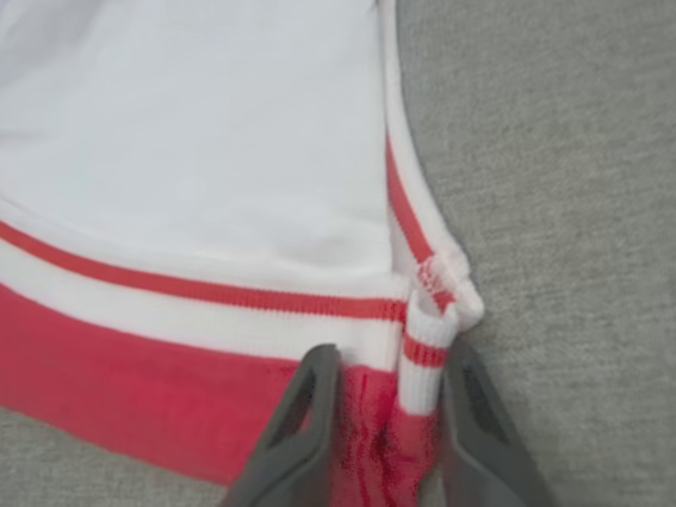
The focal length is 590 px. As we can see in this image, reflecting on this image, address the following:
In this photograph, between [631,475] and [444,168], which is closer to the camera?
[631,475]

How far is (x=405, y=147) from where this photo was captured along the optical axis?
116 millimetres

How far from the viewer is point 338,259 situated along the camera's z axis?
0.108 m

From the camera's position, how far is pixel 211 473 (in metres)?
0.108

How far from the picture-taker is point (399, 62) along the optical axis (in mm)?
126

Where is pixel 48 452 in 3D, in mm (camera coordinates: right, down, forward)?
(-65, 45, 131)

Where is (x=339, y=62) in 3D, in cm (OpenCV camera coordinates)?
(0.0, -4.1, 13.0)

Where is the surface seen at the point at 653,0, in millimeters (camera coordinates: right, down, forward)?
(56, -45, 104)

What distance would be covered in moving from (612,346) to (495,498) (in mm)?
33

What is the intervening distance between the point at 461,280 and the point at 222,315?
4.6 cm

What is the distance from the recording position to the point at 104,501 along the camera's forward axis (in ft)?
0.387

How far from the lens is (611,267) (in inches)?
3.47

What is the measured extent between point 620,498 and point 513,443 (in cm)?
1.8

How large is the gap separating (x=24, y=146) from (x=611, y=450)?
5.89 inches

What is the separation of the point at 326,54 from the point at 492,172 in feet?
0.161

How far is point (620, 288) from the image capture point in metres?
0.086

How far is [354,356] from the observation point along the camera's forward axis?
0.326 feet

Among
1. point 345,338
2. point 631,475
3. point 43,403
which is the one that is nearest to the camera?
point 631,475

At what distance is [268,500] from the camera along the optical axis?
0.067 metres

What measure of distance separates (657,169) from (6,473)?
0.150 m

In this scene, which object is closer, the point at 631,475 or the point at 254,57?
the point at 631,475

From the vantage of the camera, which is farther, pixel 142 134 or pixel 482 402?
pixel 142 134

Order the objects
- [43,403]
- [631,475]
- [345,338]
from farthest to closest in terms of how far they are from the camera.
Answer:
1. [43,403]
2. [345,338]
3. [631,475]
